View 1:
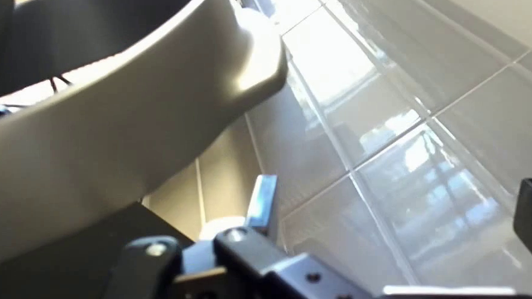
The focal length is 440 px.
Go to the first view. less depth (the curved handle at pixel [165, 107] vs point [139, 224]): the curved handle at pixel [165, 107]
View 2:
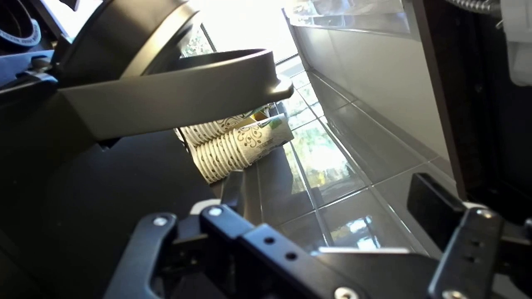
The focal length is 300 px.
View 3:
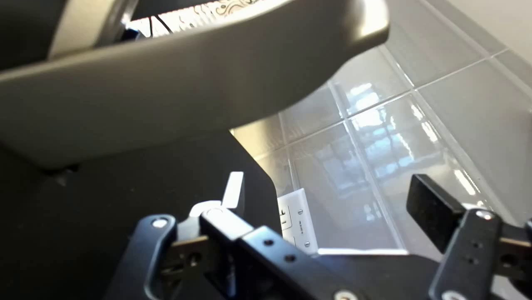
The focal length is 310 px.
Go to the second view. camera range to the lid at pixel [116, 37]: 17.1 centimetres
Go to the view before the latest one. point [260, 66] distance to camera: 19.4 centimetres
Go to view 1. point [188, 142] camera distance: 11.5 centimetres
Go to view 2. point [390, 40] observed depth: 47.3 centimetres
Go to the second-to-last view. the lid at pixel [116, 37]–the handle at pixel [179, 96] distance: 4.7 centimetres
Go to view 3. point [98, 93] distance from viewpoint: 8.0 centimetres
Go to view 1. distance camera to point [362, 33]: 66.9 centimetres
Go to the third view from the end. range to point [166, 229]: 26.9 centimetres
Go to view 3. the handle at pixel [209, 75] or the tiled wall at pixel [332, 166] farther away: the tiled wall
